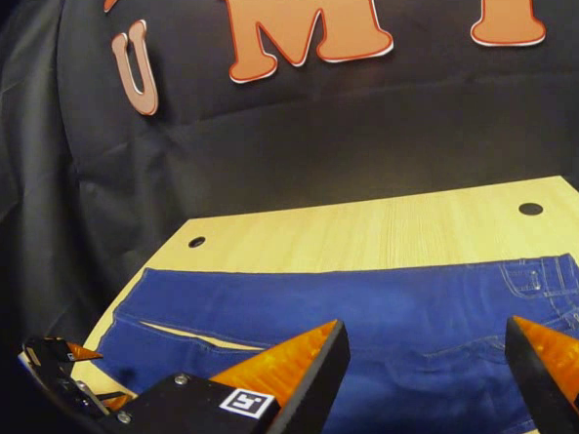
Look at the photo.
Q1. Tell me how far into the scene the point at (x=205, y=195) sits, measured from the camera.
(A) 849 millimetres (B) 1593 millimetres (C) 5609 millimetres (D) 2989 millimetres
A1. (A) 849 millimetres

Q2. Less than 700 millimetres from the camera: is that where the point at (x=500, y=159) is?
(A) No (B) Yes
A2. (B) Yes

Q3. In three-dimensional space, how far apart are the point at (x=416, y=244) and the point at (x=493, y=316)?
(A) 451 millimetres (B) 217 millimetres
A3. (B) 217 millimetres

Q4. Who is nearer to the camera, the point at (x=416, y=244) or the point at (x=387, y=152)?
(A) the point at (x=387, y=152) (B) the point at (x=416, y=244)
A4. (B) the point at (x=416, y=244)

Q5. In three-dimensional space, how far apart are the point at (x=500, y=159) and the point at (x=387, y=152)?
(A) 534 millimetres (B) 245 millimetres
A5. (B) 245 millimetres

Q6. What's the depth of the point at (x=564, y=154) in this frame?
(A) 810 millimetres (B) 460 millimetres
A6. (B) 460 millimetres

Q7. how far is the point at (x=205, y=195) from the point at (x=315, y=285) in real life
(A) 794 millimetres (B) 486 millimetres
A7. (B) 486 millimetres

